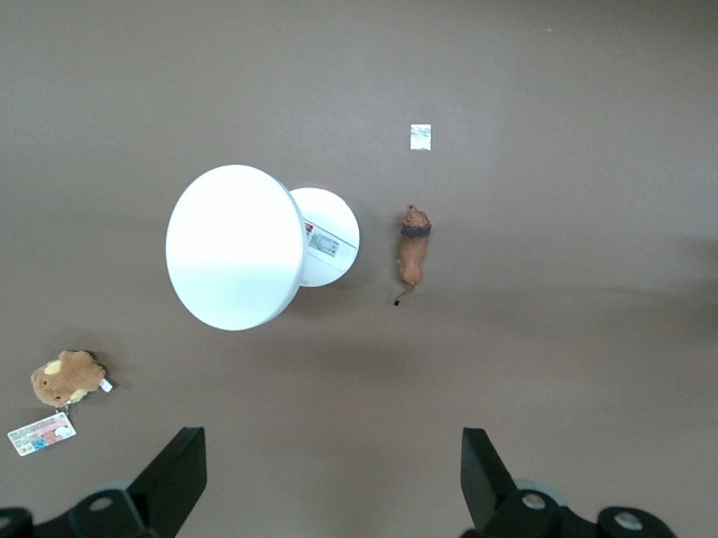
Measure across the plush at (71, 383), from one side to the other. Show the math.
Actual size ~ 5.8 cm
Edge pixels: (56, 360), (81, 398)
Size in pixels = sqrt((81 - 56)**2 + (398 - 360)**2) = 45 px
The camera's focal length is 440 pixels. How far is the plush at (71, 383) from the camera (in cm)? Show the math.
Distance = focal length * actual size / size in pixels = 440 * 5.8 / 45 = 56.7 cm
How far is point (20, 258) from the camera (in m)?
0.546
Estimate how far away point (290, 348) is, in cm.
57.0
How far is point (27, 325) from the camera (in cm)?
56.1
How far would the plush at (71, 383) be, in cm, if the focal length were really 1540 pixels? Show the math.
Distance = focal length * actual size / size in pixels = 1540 * 5.8 / 45 = 198.5 cm
